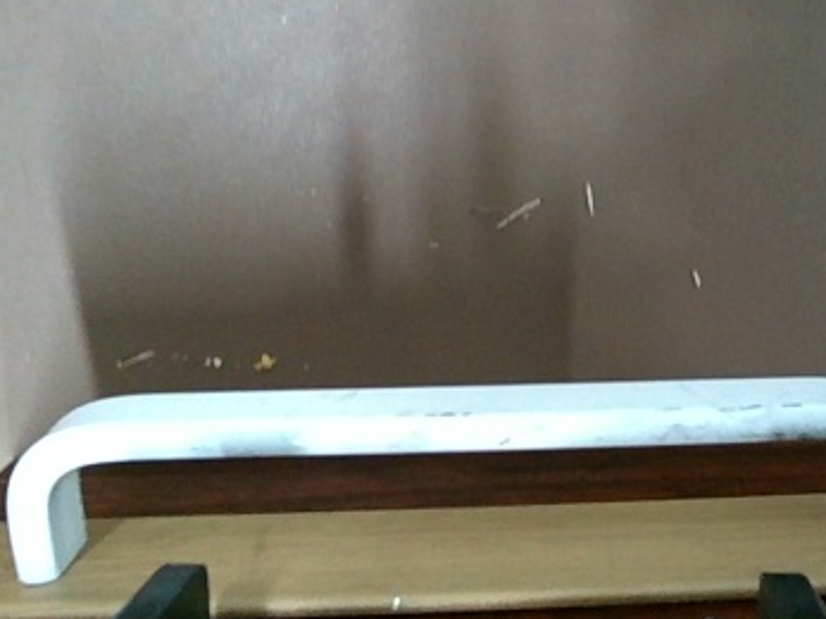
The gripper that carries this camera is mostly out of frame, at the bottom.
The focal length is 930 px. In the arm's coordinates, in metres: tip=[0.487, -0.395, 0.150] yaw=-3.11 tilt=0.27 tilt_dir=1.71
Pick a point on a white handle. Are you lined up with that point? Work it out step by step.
White handle: at (460, 439)
Spot straight below the gripper: (493, 267)
Offset right in the image ≈ -0.003 m
Offset up in the image ≈ 0.021 m, after correcting for the viewing angle (in raw pixels, the point is below the landing spot)
Image right, in the arm's axes = (cos(yaw), sin(yaw)) = (cos(-3.11), sin(-3.11)) = (-1.000, -0.032)
Image up, in the arm's axes = (-sin(yaw), cos(yaw)) = (0.032, -1.000)
Move = offset right * image right + offset up * image up = -0.003 * (-1.000, -0.032) + 0.021 * (0.032, -1.000) = (0.004, -0.021) m
Goal = tip + move = (0.487, -0.395) + (0.004, -0.021) = (0.491, -0.416) m
Length of the move = sqrt(0.004^2 + (-0.021)^2) = 0.021 m
Lined up (within 0.02 m)? 0.021 >= 0.02, so no
